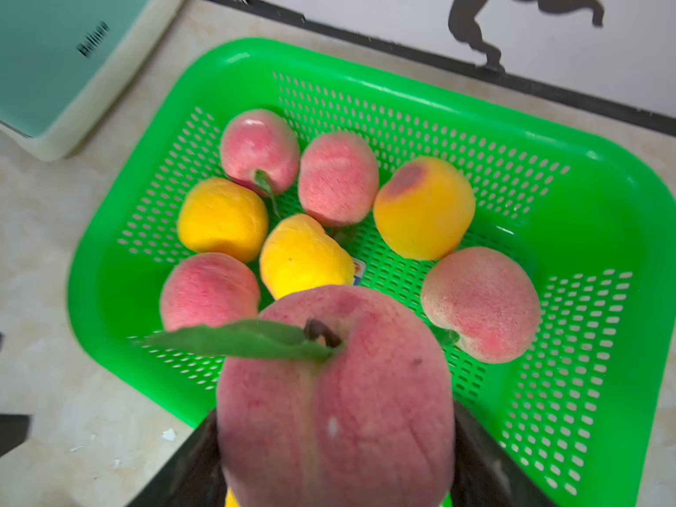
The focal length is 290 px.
Operator: How wide does the end yellow peach @ 424,205 measure?
Robot: ~2.8 inches
